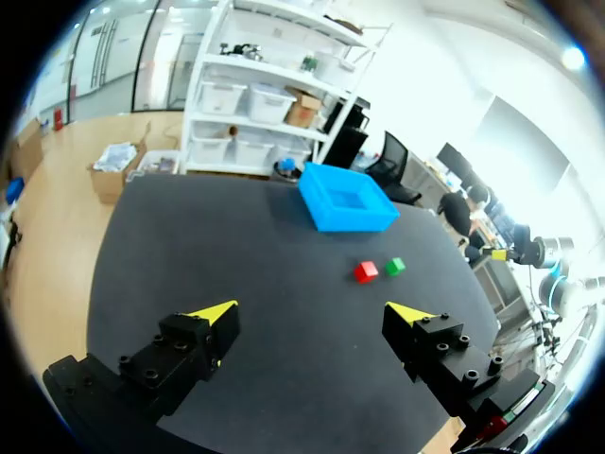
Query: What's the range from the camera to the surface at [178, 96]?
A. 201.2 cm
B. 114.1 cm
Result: A
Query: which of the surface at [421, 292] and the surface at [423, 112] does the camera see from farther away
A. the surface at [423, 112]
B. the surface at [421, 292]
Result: A
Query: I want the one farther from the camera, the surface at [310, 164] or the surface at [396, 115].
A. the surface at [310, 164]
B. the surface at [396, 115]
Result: B
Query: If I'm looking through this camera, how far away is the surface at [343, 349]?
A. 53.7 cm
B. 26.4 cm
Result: B
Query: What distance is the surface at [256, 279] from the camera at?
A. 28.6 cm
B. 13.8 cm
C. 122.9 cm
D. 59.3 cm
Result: A
